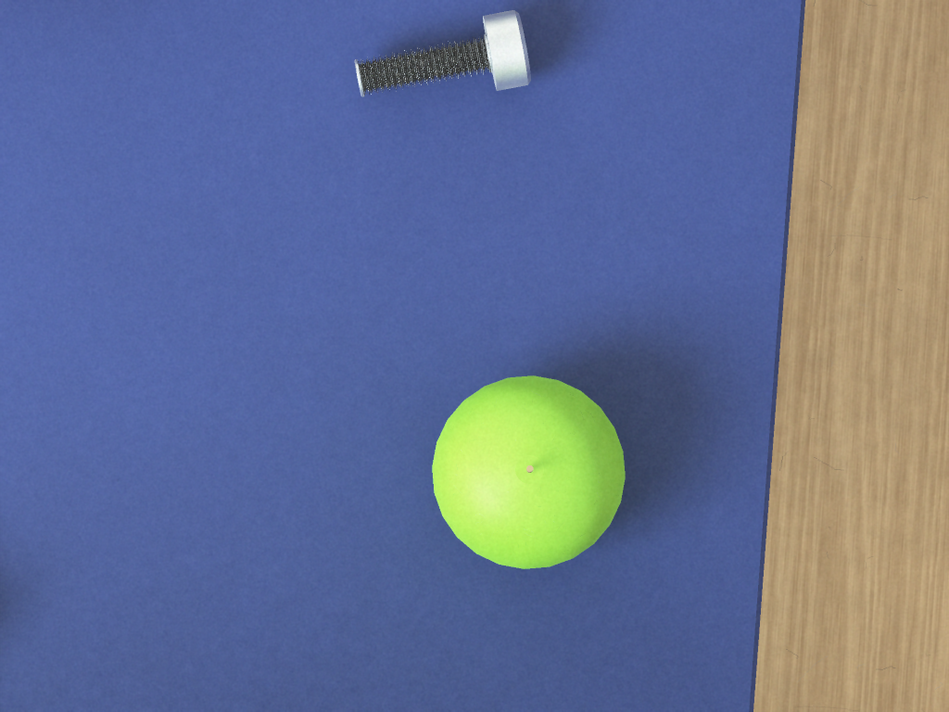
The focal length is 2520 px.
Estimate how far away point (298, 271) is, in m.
1.018
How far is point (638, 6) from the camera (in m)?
1.025
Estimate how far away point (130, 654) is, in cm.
100.7
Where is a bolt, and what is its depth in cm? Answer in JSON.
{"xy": [488, 53], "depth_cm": 100.1}
